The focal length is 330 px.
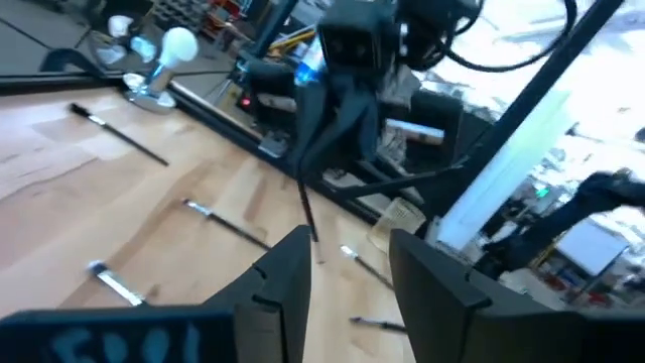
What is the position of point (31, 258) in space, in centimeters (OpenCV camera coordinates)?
(-18.5, 4.7, 20.4)

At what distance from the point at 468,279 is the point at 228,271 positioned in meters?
0.264

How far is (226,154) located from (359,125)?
28.3 centimetres

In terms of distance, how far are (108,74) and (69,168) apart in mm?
213

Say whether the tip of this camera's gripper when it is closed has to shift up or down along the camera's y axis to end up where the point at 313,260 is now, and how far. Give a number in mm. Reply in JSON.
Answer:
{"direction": "down", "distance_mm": 74}

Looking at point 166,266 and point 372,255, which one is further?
point 372,255

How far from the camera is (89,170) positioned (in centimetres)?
28.6

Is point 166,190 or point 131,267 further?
point 166,190

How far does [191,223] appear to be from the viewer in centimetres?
31.6

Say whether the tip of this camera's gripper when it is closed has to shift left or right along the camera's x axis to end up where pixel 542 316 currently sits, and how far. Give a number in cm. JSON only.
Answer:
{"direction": "right", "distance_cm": 1.9}

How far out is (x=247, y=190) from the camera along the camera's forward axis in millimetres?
427

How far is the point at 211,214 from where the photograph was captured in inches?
13.58

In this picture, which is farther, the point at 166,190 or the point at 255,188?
the point at 255,188

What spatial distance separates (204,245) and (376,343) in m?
0.209

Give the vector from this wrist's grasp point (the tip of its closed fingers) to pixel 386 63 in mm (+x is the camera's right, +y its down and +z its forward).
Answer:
(35, -108, 130)

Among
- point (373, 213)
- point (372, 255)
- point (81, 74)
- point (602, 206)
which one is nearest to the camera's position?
point (81, 74)

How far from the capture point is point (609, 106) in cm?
304.2

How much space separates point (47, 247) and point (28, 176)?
0.069 m

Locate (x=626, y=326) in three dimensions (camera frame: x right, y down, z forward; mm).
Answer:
(34, 16, 37)

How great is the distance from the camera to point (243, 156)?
49.2cm

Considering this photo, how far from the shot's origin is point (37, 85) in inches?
12.97

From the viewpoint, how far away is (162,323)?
36 millimetres

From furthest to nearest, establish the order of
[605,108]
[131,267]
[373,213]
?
[605,108]
[373,213]
[131,267]

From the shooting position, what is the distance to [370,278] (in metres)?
0.449

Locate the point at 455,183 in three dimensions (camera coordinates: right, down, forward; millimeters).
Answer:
(274, -3, 690)

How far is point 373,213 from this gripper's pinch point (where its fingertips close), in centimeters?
54.3

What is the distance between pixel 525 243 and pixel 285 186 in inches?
26.12
